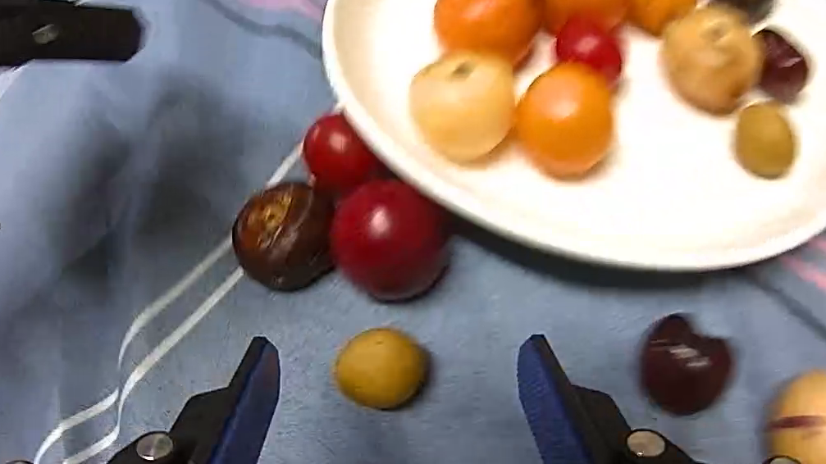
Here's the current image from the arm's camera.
Q1. Could the gripper sweep through the whole right half of the photo and hit the dark purple round fruit at 783,77?
A1. yes

Q2. For a loop over y counting up from 0 in top-left-origin pixel coordinates, which is reached first, the small round speckled fruit at 382,370 or the dark purple round fruit at 783,77?
A2. the dark purple round fruit

Q3. After turning this image a quarter turn counterclockwise, is the dark purple round fruit at 783,77 above or below the small round speckled fruit at 382,370?
A3. above

